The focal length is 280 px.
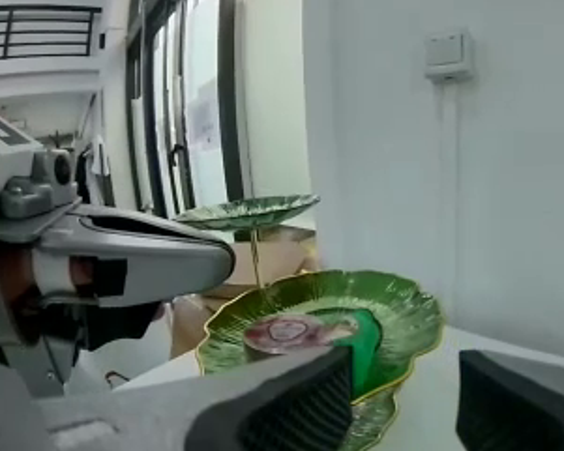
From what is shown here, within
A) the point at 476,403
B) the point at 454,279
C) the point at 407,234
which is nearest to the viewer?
the point at 476,403

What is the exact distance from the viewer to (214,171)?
6.158 ft

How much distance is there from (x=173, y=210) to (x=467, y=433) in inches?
107.29

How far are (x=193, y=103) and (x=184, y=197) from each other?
70.2 centimetres

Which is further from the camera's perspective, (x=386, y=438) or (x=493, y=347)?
(x=493, y=347)

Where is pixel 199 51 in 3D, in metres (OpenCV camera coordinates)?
(-0.625, -1.136, 1.829)

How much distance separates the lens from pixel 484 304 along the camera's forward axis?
1.468 ft

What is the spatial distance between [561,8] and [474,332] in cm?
64.5

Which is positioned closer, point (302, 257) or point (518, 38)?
point (518, 38)

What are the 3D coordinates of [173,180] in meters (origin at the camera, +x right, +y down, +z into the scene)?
(-0.880, -0.346, 2.381)

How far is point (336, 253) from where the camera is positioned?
28.21 inches

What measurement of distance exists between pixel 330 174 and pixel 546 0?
569 mm

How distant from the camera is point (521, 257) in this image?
37.2cm

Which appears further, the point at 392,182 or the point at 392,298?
the point at 392,182

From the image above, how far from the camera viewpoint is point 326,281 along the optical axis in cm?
32.5

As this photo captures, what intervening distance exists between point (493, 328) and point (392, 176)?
1.272 ft

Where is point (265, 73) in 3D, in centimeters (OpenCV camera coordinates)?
(-12.2, -74.2, 136.0)

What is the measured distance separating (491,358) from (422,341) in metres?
0.11

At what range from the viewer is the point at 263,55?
4.443 ft

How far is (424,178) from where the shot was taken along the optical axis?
500 mm

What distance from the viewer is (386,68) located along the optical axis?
0.51m

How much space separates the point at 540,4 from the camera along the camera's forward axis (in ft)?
0.82

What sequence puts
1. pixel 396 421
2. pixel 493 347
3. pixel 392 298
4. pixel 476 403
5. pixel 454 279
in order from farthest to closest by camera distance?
pixel 454 279 → pixel 493 347 → pixel 396 421 → pixel 392 298 → pixel 476 403
